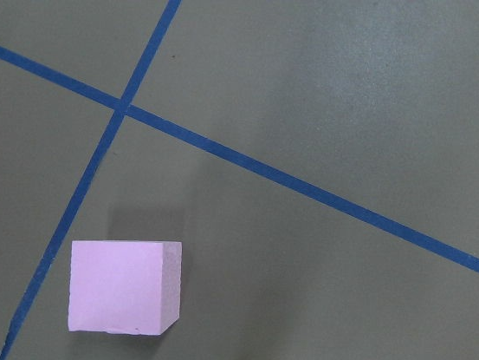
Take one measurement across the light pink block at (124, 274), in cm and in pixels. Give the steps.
Physical size ≈ 6.0 cm
Opposite edges: (123, 333), (126, 241)
Size in the image = √((126 − 123)² + (333 − 241)²) = 92 px
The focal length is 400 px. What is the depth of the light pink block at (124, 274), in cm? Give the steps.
Distance from the camera = focal length × physical size ÷ size in the image = 400 × 6.0 ÷ 92 = 26.1 cm
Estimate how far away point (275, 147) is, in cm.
32.8
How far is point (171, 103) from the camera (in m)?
0.335
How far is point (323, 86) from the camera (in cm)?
32.9
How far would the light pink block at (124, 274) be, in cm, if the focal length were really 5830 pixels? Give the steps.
Distance from the camera = focal length × physical size ÷ size in the image = 5830 × 6.0 ÷ 92 = 380.2 cm
